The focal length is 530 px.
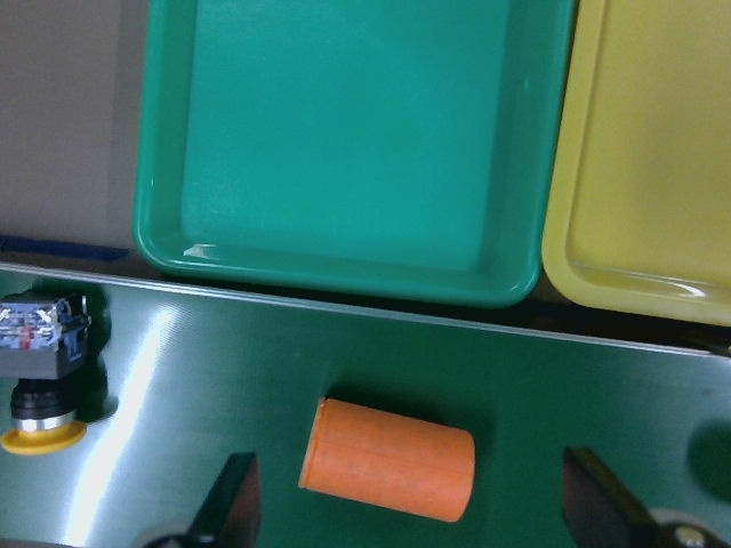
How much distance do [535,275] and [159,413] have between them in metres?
0.233

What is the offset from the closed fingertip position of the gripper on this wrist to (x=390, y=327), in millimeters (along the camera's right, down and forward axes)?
(0, -29, 128)

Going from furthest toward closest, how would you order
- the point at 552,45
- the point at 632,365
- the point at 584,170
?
1. the point at 584,170
2. the point at 552,45
3. the point at 632,365

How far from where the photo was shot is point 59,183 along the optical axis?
1.135ft

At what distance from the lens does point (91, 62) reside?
0.340 metres

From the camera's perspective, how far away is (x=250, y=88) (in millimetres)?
339

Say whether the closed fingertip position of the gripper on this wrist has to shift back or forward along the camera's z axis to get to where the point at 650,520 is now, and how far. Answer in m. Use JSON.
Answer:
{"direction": "back", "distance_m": 0.050}

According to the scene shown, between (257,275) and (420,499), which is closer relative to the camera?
(420,499)

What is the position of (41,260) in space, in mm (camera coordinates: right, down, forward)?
(-215, -9, 349)

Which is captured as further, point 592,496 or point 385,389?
point 385,389

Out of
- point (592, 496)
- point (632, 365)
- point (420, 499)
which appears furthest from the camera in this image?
point (632, 365)

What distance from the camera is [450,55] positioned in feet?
1.113

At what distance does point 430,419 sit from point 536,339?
0.238 ft

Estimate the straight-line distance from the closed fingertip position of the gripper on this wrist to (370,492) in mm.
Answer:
114

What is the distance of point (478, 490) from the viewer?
296mm

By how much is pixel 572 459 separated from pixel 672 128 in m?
0.290

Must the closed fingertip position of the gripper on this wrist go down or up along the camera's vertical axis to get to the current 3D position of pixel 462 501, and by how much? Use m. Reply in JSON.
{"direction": "down", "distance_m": 0.054}

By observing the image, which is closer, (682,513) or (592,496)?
(592,496)

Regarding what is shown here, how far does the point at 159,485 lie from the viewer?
29.2cm

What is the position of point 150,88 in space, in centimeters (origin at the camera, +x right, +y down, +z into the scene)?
(-13.0, -11.1, 31.6)

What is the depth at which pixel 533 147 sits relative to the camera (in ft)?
1.077

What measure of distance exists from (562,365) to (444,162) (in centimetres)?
14.6

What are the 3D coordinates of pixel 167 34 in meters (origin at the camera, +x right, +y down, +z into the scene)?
(-0.120, -0.143, 0.317)

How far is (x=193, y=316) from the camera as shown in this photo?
0.934 ft

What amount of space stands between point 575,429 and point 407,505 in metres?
0.103

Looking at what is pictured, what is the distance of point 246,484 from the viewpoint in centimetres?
13.3

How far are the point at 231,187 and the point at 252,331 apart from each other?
10.8cm
